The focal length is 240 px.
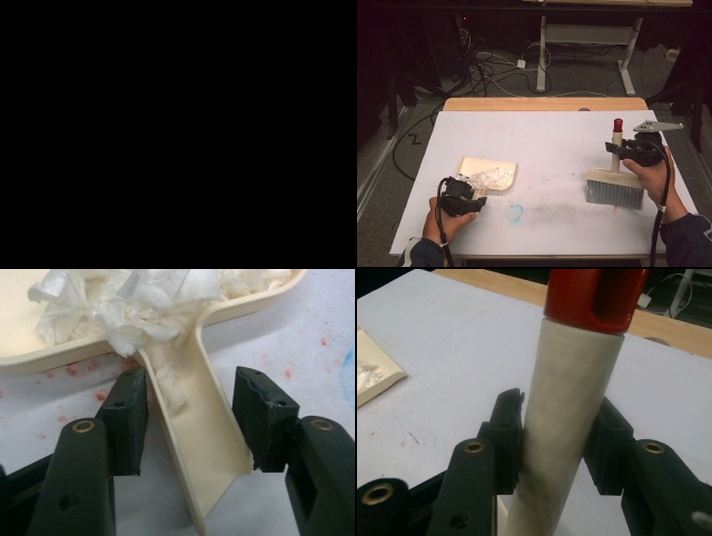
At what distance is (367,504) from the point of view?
5.3cm

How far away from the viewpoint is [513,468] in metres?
0.080

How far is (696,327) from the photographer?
37.5 centimetres

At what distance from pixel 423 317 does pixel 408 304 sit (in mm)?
65

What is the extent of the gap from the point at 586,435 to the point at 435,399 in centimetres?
25.9

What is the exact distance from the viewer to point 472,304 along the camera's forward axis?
0.433 meters

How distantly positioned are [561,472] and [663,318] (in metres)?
0.401

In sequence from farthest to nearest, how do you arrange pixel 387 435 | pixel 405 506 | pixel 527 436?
pixel 387 435
pixel 527 436
pixel 405 506

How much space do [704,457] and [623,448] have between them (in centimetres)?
20.5

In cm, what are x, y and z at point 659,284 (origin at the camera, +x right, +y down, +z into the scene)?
(78.4, -74.3, 151.7)

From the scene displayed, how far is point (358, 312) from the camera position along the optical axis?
451mm

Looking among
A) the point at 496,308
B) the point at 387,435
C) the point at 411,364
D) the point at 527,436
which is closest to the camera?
the point at 527,436

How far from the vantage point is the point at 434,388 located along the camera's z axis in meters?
0.310

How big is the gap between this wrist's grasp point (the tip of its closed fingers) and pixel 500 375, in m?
0.214

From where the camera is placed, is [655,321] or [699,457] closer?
[699,457]

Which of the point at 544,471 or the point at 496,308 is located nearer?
the point at 544,471

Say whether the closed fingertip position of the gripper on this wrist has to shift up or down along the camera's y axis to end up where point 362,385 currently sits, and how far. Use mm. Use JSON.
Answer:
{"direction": "up", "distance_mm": 28}

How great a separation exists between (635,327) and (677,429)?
200 mm

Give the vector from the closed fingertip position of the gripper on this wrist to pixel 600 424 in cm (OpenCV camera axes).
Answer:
(1.4, 0.1, -3.3)

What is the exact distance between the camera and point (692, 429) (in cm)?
24.7

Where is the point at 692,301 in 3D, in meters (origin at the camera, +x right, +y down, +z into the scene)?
(1.031, -0.656, 1.578)

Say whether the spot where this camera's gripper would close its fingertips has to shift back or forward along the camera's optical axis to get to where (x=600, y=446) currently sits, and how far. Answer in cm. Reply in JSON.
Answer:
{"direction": "back", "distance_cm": 3.5}

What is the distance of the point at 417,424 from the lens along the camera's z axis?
0.277m

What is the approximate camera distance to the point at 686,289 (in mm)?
1366

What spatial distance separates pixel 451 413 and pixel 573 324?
0.246m

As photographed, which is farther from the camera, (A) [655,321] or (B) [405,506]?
(A) [655,321]

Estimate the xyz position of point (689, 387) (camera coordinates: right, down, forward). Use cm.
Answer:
(17.9, -1.7, 28.1)
